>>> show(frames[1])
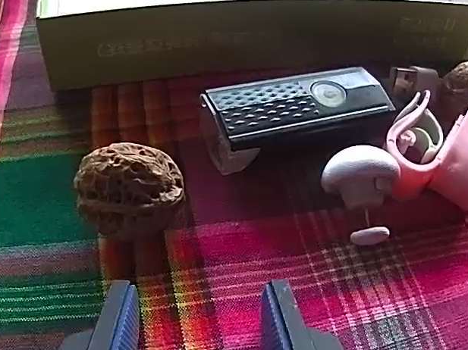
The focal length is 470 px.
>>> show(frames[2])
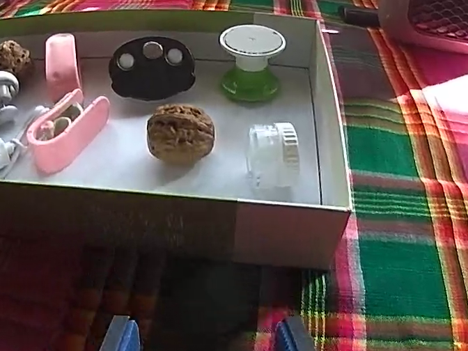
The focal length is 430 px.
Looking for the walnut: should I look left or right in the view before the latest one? left
